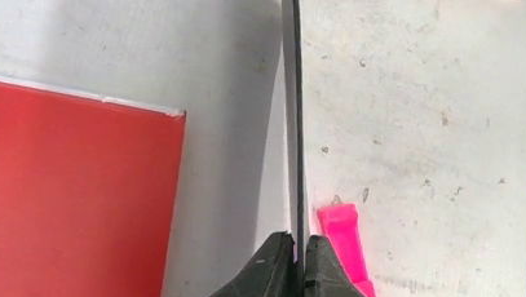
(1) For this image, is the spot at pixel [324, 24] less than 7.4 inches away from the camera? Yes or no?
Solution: no
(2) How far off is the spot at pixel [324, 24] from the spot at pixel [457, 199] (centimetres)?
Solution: 17.3 centimetres
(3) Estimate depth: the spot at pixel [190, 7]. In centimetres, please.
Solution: 40.7 centimetres
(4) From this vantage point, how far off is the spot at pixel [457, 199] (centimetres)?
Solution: 42.8 centimetres
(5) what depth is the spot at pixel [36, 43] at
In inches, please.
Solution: 14.7 inches
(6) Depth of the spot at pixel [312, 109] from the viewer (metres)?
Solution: 0.413 metres
